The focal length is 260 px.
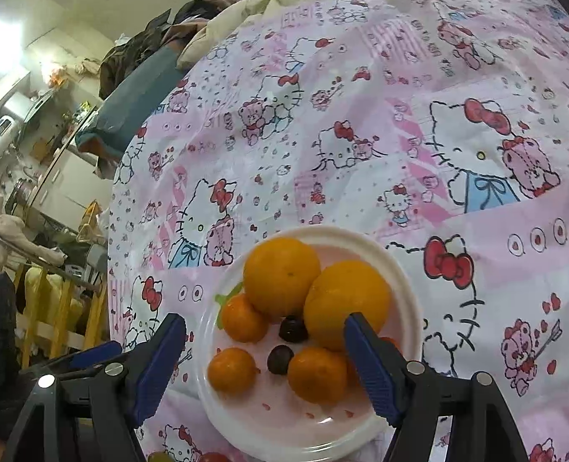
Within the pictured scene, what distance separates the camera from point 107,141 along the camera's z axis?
0.390 metres

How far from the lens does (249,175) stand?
31.7 centimetres

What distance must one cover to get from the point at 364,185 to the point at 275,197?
9.1 centimetres

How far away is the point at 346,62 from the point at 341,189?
0.195m

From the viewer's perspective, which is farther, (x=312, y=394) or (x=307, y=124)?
(x=307, y=124)

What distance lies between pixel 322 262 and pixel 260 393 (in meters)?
0.125

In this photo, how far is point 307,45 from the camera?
39.5cm

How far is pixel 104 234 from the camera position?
1637mm

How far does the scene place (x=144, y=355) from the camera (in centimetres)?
7.4

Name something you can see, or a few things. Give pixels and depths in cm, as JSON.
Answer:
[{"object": "round white plastic plate", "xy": [409, 301], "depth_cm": 15.4}, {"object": "yellow rail", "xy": [61, 311], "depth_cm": 107.9}]

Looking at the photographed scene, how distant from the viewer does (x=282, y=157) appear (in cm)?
29.5

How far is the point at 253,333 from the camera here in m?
0.202

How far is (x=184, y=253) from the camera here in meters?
0.303

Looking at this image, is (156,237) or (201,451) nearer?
(201,451)

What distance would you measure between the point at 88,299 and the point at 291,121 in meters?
2.037

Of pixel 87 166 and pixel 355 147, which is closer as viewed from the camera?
pixel 355 147

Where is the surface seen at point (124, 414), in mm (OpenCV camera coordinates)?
(-45, 52, 49)

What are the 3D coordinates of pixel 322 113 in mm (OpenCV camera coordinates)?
(47, -143, 291)
